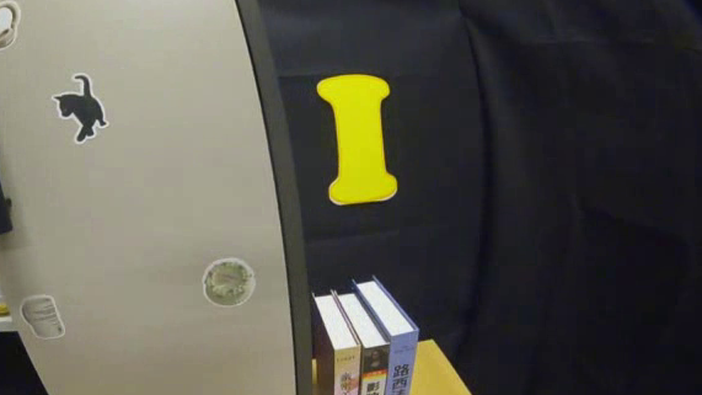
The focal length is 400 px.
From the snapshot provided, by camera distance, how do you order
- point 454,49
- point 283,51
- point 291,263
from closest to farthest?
1. point 291,263
2. point 283,51
3. point 454,49

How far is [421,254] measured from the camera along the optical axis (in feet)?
3.096

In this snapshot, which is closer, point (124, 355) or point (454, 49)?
point (124, 355)

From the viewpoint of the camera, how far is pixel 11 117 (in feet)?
0.697

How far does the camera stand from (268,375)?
334 millimetres

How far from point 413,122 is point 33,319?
823mm

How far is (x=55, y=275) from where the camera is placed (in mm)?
243

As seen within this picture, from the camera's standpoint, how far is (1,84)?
0.672 feet

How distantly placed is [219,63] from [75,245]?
0.663 ft

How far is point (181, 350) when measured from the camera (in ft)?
0.969

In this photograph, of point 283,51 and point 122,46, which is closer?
point 122,46

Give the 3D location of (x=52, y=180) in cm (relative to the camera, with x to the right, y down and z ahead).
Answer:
(-22.2, -2.2, 23.3)

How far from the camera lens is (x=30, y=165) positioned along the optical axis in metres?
0.224

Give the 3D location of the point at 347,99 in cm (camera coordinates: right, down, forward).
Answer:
(0.5, -22.8, 79.8)

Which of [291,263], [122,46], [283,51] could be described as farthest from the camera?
[283,51]

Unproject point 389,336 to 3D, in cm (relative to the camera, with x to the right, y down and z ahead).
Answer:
(5.3, 17.1, 42.0)

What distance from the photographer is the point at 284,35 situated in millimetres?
726

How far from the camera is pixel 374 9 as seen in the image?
0.807 metres

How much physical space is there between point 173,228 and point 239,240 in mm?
54

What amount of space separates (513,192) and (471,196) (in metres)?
0.119

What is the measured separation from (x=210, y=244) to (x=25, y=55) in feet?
0.776

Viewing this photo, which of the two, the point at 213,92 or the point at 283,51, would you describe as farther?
the point at 283,51

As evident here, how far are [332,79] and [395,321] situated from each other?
552 millimetres
